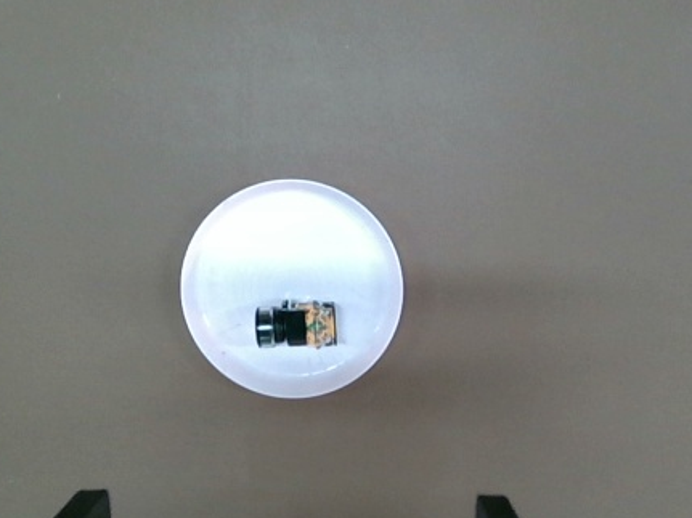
### Estimate the distance from the camera to the spot at pixel (x=480, y=472).
The spot at pixel (x=480, y=472) sits about 0.548m away.

### depth of the spot at pixel (x=29, y=186)
I'd say 0.520m.

### How far is the spot at pixel (x=68, y=473) from me, looking through this camera?
The spot at pixel (x=68, y=473) sits about 0.553m away.

### What is the depth value of the spot at pixel (x=251, y=239)?
Depth: 0.522m.

